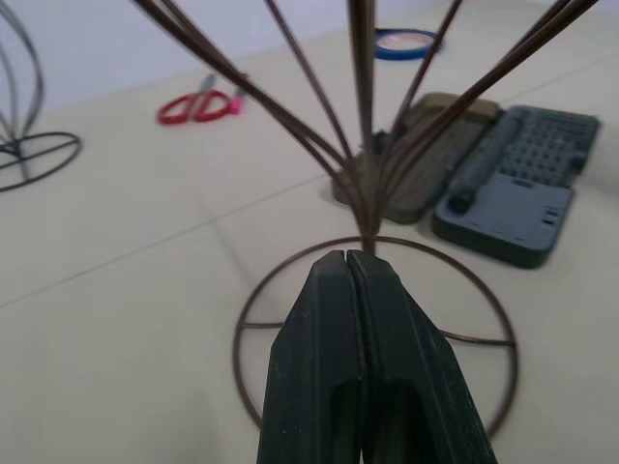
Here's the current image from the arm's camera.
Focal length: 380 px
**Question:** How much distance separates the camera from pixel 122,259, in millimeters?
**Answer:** 280mm.

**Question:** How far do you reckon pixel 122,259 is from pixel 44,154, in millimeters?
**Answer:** 233mm.

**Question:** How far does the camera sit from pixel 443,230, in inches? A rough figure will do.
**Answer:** 10in.

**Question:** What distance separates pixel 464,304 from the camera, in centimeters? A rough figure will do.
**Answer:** 22cm.

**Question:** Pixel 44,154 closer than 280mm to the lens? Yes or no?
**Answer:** No.

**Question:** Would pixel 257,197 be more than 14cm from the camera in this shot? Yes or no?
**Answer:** Yes.

